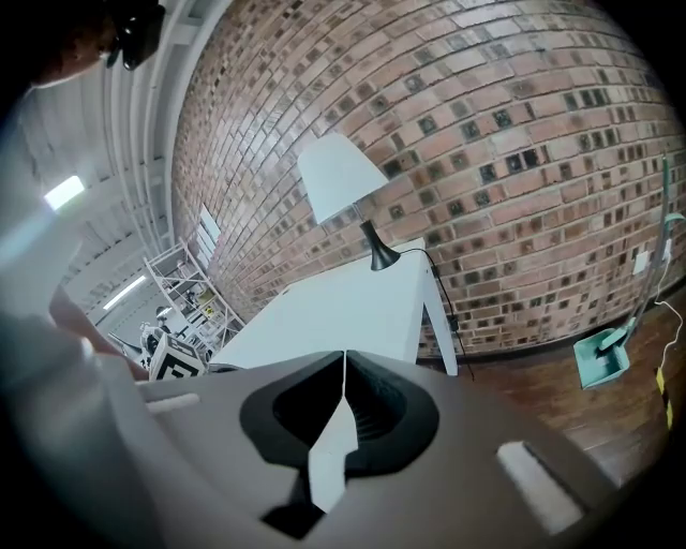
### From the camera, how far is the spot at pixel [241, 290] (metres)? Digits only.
1.484

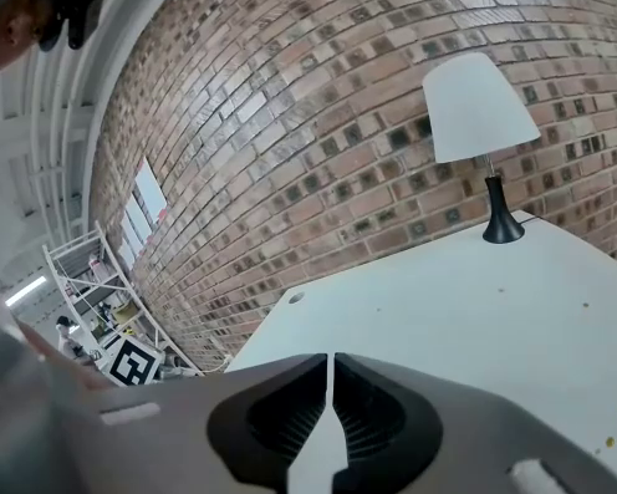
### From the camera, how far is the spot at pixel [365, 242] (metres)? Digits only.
0.542

